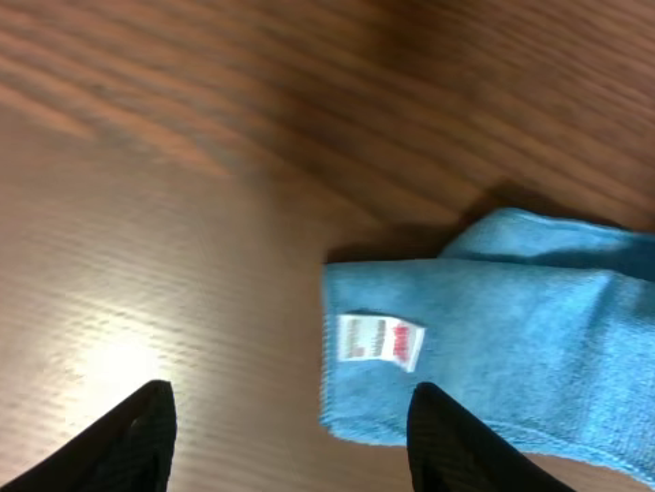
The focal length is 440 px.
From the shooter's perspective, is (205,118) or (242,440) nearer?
(205,118)

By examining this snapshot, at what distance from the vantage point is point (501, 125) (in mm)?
218

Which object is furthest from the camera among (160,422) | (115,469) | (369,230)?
(369,230)

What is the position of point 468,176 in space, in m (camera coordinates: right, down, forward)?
(0.067, -0.033, 0.219)

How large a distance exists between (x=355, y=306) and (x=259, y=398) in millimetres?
69

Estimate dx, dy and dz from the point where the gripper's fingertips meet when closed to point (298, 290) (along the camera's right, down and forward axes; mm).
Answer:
(-5, -13, 116)

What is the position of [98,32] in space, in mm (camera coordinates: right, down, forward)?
(-97, -91, 179)

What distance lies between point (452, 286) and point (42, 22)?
0.685 feet

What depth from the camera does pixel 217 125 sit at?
193 mm

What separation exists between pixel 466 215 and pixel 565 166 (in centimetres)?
5.6

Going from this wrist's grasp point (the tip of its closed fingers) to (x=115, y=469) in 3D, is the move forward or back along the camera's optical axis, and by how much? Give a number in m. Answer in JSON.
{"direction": "back", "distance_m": 0.030}

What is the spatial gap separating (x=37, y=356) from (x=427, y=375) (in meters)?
0.178

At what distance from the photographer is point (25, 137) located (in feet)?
0.585

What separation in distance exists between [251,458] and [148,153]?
15.5 cm

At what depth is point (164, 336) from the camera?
201 mm

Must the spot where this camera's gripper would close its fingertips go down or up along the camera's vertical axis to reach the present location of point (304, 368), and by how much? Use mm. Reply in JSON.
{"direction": "down", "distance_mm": 26}

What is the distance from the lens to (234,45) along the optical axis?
0.190 meters

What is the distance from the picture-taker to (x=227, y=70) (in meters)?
0.191

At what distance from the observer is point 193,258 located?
0.199 metres

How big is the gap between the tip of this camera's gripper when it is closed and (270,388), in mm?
127

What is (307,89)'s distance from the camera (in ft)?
0.652

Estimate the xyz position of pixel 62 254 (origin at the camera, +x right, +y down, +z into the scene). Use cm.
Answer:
(-11.9, 0.4, 18.8)

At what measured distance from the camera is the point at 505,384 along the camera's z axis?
0.214m

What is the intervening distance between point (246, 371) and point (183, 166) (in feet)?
0.330

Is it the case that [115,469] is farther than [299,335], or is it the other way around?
[299,335]

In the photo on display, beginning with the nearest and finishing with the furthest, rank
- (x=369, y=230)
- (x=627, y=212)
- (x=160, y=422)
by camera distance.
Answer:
(x=160, y=422), (x=369, y=230), (x=627, y=212)
